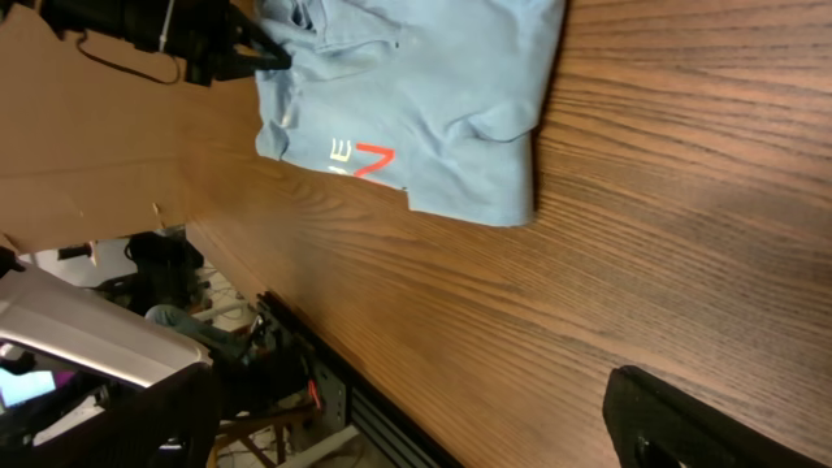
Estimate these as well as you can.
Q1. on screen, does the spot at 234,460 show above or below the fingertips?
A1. Below.

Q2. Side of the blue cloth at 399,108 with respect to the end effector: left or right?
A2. Left.

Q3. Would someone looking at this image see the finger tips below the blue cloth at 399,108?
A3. Yes.

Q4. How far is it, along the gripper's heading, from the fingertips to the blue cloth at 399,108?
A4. 28.6 cm.

